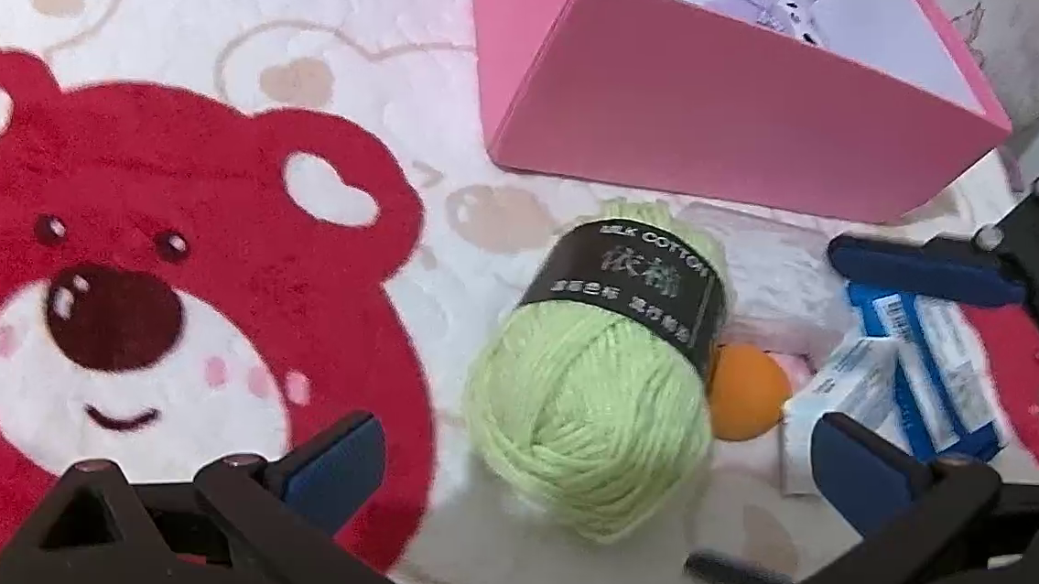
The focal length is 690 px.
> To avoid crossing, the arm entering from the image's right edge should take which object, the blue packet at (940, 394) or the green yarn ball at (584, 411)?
The blue packet.
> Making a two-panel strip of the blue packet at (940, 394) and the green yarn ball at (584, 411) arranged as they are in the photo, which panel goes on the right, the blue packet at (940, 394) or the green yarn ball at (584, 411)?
The blue packet.
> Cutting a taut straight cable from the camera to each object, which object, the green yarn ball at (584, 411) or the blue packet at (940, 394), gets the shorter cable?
The green yarn ball.
